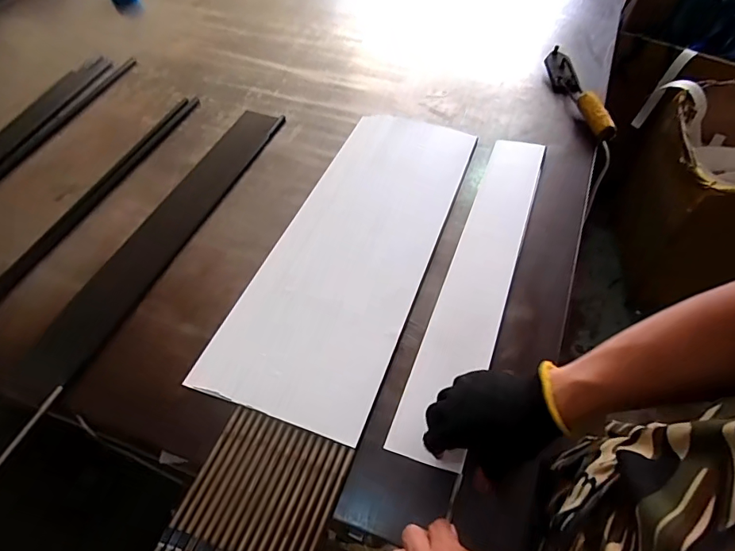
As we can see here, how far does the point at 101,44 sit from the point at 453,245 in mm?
1014

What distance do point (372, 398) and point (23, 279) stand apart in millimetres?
539

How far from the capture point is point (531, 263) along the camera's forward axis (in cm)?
67.3

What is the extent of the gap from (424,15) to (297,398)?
4.678 feet

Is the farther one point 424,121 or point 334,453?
point 424,121

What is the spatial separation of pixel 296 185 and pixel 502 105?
0.425 m

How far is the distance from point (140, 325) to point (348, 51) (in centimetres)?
71.0

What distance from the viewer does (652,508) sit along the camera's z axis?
0.295 m

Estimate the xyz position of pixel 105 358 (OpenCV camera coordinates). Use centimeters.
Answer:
(-33.3, 10.7, 62.0)

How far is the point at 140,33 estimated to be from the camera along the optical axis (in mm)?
1144

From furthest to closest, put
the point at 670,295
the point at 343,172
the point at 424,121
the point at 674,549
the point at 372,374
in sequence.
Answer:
the point at 670,295 → the point at 424,121 → the point at 343,172 → the point at 372,374 → the point at 674,549

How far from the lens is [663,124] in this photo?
1.311 meters

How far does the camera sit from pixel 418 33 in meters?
1.595

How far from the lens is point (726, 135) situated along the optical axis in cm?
133.6

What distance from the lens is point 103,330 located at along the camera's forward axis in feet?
2.078

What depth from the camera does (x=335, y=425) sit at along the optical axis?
542 mm

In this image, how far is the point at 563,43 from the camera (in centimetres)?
95.6

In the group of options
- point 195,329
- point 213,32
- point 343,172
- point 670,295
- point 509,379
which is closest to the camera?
point 509,379

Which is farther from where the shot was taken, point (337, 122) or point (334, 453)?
point (337, 122)

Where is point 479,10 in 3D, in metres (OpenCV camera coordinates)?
(0.361, -0.849, 1.475)

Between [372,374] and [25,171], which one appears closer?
[372,374]

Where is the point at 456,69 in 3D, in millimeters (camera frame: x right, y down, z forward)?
(328, -754, 1690)

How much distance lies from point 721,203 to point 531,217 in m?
0.668
